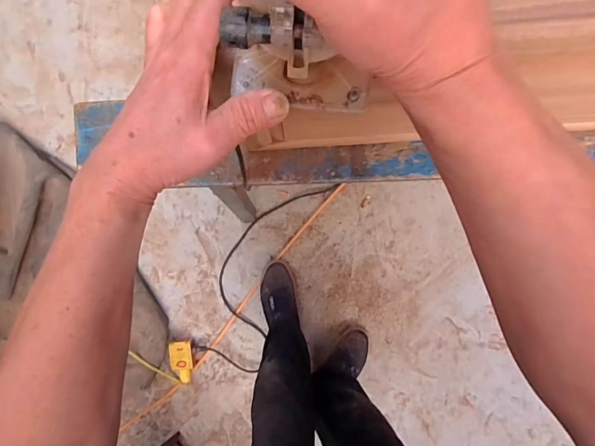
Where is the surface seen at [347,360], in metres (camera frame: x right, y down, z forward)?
(0.132, 0.372, 1.084)

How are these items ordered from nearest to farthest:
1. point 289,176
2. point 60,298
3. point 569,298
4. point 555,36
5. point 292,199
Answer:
1. point 569,298
2. point 60,298
3. point 555,36
4. point 289,176
5. point 292,199

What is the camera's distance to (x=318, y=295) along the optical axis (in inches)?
44.55

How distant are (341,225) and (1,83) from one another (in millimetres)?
1076

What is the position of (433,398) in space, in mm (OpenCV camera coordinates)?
(381, 499, 1161)

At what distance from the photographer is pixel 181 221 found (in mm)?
1117

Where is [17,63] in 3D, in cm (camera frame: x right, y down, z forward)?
(-82.4, -47.1, 108.5)

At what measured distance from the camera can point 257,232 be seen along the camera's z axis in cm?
112.3

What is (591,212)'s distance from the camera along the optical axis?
18.4 cm

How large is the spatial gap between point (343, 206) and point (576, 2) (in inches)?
33.42

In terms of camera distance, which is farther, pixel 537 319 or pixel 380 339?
pixel 380 339

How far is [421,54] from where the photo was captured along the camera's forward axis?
169 millimetres

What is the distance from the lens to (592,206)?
0.184 meters

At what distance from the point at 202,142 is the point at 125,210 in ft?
0.213

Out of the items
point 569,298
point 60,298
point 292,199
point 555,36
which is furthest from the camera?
point 292,199

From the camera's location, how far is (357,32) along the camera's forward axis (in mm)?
153

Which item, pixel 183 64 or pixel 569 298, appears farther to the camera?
pixel 183 64

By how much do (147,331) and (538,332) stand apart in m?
1.039

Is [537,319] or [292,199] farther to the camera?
[292,199]

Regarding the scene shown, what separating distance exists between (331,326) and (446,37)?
1.034 meters

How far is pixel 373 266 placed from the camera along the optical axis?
3.734 ft

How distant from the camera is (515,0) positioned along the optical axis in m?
0.272

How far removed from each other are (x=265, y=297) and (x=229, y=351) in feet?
0.688
